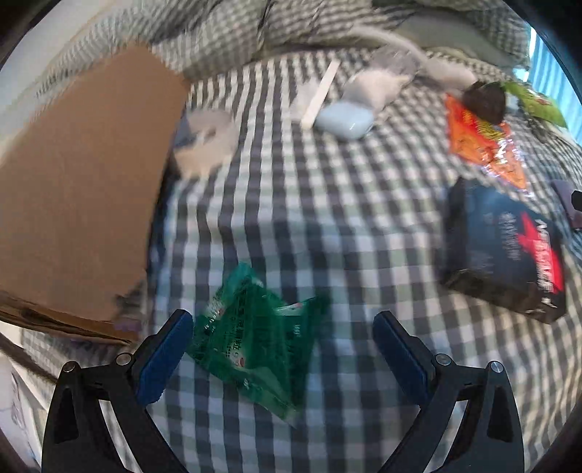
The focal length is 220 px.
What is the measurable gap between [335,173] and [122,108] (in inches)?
6.52

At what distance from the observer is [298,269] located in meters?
0.126

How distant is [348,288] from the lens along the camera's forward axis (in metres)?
0.115

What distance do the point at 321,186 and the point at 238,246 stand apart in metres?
0.071

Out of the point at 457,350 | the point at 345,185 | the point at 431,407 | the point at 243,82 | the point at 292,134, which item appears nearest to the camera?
the point at 431,407

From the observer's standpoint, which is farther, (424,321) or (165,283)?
(165,283)

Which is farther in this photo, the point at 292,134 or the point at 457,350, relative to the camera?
the point at 292,134

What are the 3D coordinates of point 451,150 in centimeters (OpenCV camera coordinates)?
(15.0, -8.8, 14.5)

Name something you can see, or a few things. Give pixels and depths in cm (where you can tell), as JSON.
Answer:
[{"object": "cardboard box", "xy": [80, 182]}, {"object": "green packet", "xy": [254, 335], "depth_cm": 10.2}, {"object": "checked bed", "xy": [327, 218], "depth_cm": 13.9}]

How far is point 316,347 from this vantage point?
10.5 centimetres

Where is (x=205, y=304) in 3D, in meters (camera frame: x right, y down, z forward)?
(-0.046, 0.033, 0.126)

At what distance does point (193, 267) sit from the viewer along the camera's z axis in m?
0.136

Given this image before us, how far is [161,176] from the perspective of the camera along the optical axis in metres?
0.136

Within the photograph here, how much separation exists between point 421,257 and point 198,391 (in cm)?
14.9

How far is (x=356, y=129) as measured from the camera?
0.532 ft

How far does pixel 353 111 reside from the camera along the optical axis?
0.168m

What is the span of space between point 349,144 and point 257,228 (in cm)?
10.8

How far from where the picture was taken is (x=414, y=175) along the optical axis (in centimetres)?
14.1
